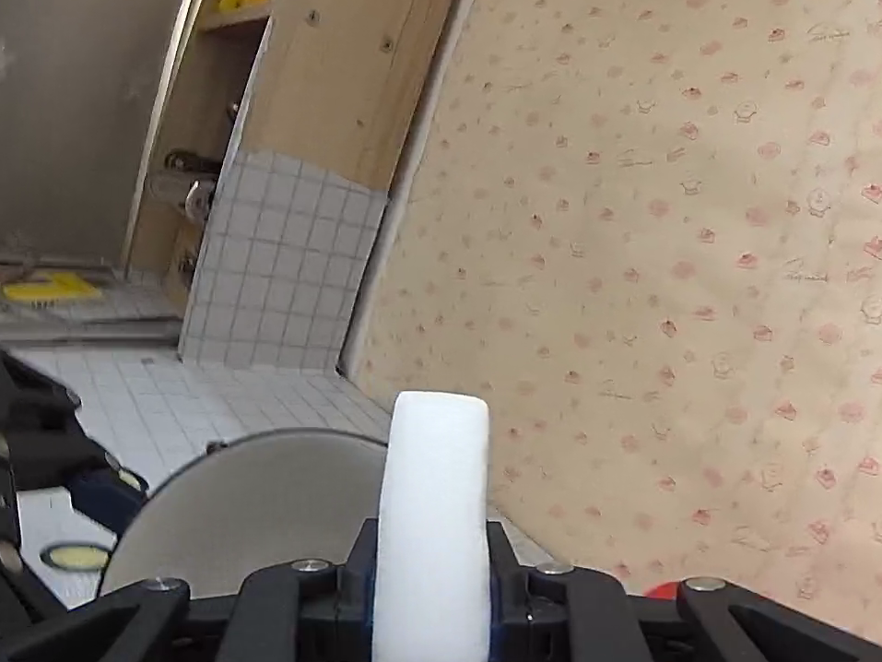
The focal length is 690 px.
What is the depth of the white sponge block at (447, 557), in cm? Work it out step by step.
Actual size ~ 1.7 cm
Endpoints: (378, 556), (488, 559)
Size in the image = sqrt((488 - 378)**2 + (559 - 556)**2) = 110 px
Distance = focal length * actual size / size in the image = 690 * 1.7 / 110 = 10.7 cm
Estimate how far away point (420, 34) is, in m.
0.471
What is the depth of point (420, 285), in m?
0.483
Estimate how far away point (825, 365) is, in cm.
26.3
